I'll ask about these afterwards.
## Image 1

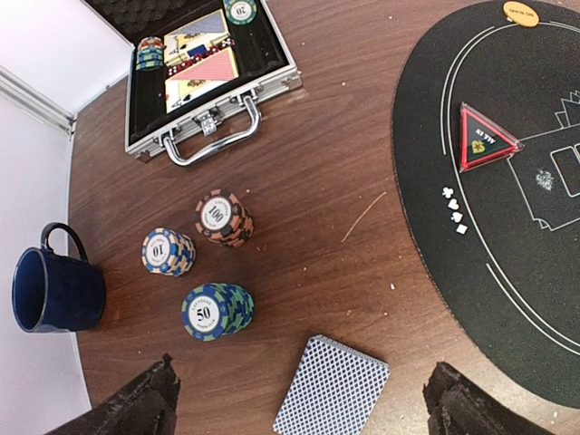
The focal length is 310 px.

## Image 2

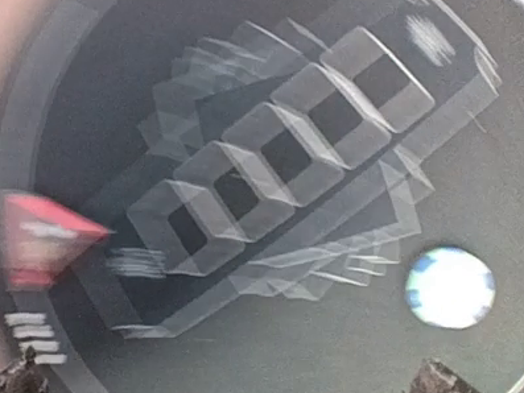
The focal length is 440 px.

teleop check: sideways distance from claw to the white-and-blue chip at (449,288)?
Right 12.5 cm.
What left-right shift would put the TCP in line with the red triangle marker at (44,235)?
Left 12.8 cm.
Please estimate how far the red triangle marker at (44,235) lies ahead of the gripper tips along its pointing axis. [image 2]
18.5 cm.
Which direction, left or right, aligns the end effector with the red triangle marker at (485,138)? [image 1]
Right.
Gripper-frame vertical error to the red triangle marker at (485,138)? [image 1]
Up 6.4 cm.
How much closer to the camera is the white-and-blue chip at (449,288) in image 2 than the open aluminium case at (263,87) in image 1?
6.1 cm.
